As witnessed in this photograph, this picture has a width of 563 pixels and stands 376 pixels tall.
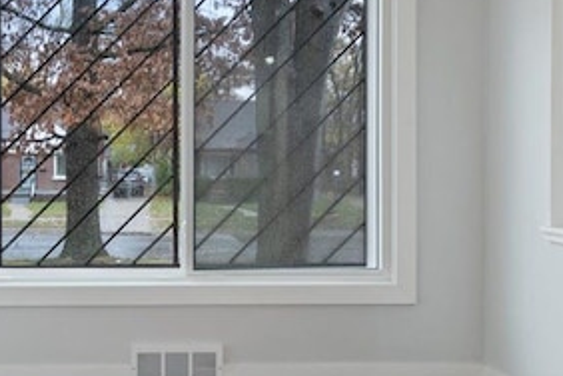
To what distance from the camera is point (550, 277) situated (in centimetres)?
308

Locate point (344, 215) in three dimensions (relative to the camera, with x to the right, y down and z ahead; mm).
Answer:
(280, 123, 3661)

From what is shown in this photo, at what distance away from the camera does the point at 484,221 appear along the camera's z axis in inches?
143

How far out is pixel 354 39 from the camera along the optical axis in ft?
11.9

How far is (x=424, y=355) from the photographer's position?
3605mm

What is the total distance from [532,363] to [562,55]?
3.90 ft

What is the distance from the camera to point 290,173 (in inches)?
142

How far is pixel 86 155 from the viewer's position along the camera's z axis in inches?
135

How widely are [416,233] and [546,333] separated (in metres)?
0.70

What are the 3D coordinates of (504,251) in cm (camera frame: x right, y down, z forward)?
(92, 26, 345)

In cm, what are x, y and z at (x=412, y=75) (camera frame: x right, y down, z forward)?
(57, -50, 354)

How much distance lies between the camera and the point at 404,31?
353 centimetres

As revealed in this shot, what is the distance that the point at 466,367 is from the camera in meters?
3.63

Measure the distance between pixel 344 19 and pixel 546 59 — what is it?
0.94 meters

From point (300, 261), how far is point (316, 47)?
38.7 inches

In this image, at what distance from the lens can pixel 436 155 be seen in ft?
11.8

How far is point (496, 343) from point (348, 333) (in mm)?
621

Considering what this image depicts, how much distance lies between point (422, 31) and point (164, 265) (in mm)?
1561
